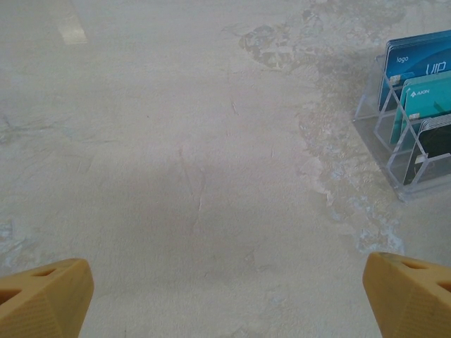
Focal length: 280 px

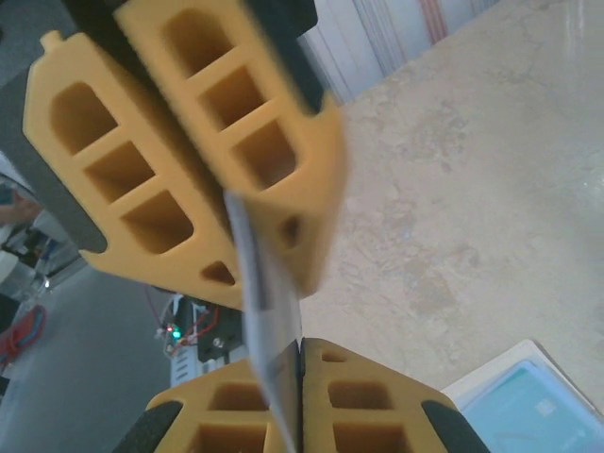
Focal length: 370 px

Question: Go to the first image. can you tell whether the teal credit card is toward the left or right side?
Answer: right

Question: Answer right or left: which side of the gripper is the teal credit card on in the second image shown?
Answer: right

